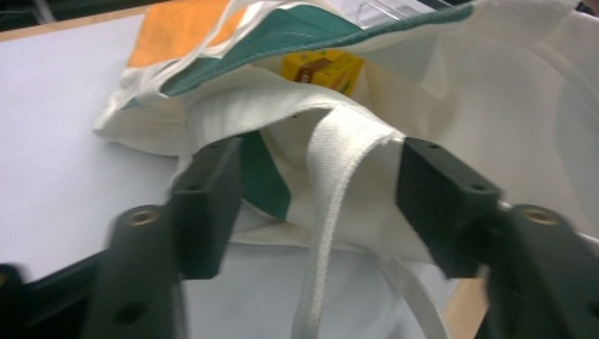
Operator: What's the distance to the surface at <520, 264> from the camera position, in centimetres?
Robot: roughly 6.3 cm
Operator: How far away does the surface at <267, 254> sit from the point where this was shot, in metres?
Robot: roughly 0.242 m
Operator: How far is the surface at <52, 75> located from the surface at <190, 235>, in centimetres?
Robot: roughly 35.6 cm
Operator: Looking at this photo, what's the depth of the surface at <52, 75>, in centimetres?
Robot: roughly 32.1 cm
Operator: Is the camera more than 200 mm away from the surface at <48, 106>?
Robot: yes
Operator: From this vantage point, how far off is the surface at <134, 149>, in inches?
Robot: roughly 11.0 in
